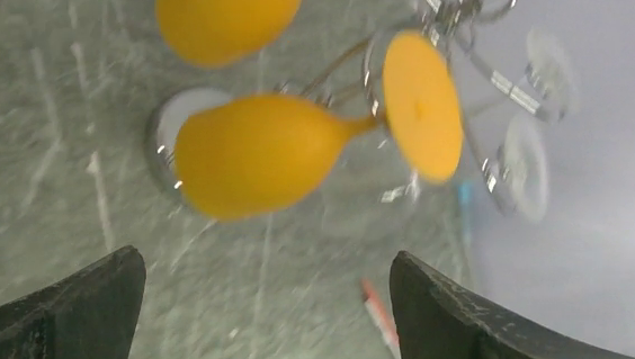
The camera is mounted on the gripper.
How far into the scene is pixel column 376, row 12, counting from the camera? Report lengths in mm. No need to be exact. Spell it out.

eight hundred twenty-five millimetres

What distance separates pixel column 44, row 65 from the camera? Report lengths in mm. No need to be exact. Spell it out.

four hundred forty-nine millimetres

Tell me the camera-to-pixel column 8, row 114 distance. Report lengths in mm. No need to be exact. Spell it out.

four hundred nineteen millimetres

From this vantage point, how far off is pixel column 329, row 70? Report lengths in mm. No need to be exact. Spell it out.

seven hundred twenty-one millimetres

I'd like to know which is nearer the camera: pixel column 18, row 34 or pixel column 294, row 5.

pixel column 294, row 5

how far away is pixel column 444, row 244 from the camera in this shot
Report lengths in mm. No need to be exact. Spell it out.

eight hundred nine millimetres

